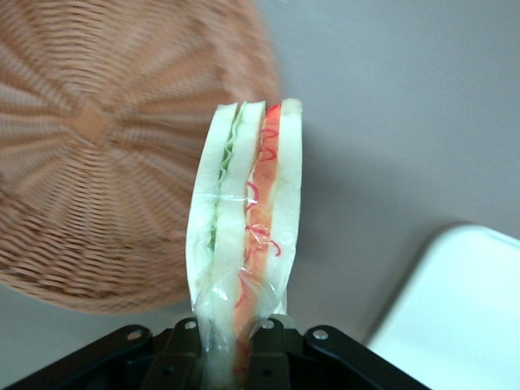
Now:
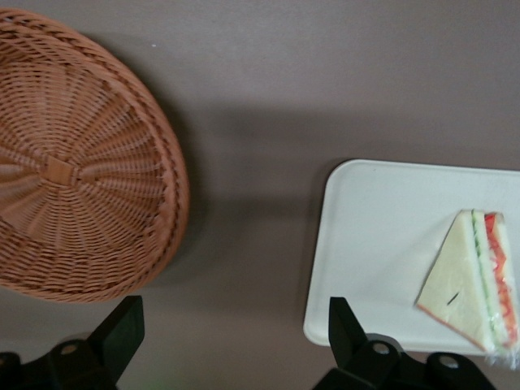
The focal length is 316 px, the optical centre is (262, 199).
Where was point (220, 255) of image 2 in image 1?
hidden
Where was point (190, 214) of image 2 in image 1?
hidden
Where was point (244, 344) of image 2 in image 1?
out of view
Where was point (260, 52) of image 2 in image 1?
[413, 55]
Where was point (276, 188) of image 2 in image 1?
[361, 232]
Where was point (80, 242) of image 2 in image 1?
[82, 223]
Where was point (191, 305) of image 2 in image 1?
hidden
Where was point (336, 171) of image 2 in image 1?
[446, 236]
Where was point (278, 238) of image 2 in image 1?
[337, 295]
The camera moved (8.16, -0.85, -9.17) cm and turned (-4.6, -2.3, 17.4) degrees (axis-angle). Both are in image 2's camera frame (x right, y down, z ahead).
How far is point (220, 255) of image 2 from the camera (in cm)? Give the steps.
Same point in image 1: hidden, so can't triangulate
Depth by eye ≈ 39.6 cm
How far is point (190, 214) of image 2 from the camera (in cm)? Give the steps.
Same point in image 1: hidden, so can't triangulate
Depth by eye ≈ 37.3 cm
